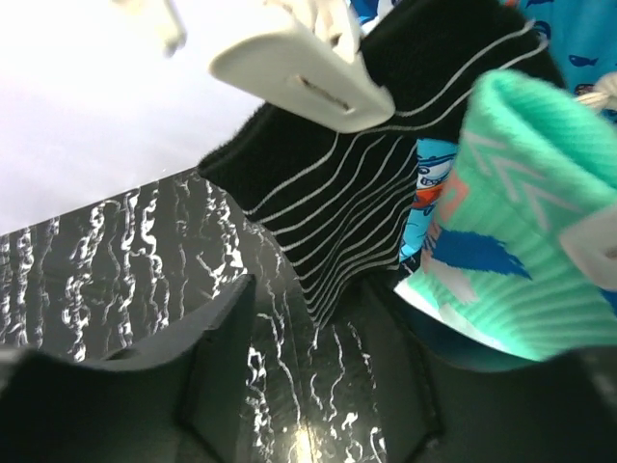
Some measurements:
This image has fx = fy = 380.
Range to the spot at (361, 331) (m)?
approximately 0.467 meters
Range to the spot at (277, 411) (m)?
approximately 0.466 meters
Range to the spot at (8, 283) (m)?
approximately 0.669 meters
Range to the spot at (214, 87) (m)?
approximately 0.479 meters
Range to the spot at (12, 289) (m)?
approximately 0.662 meters
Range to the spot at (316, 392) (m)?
approximately 0.460 meters
